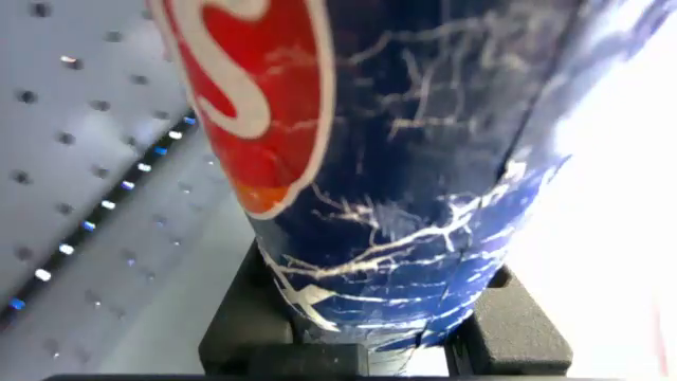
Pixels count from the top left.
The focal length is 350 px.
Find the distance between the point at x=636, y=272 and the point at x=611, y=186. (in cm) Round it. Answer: roughly 7 centimeters
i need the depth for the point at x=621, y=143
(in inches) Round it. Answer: roughly 11 inches
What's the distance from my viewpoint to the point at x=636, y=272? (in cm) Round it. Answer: roughly 22 centimeters
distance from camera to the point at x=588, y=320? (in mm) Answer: roughly 199 millimeters
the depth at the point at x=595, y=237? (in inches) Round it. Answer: roughly 9 inches
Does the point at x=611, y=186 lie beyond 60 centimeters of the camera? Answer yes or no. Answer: no
